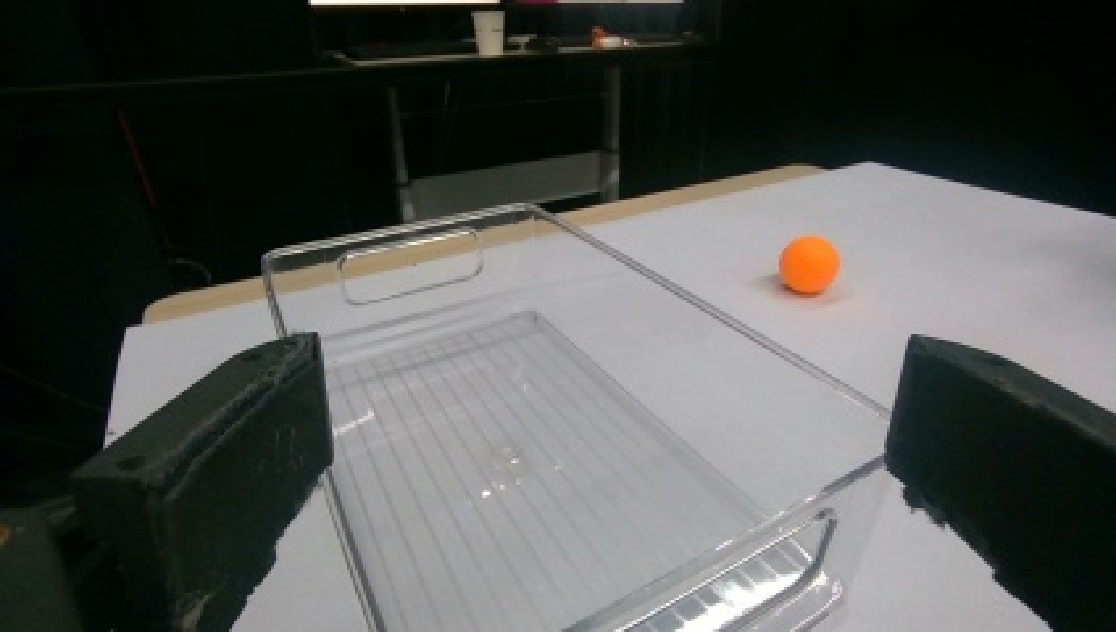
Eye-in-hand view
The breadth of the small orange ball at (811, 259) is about 0.041 metres.
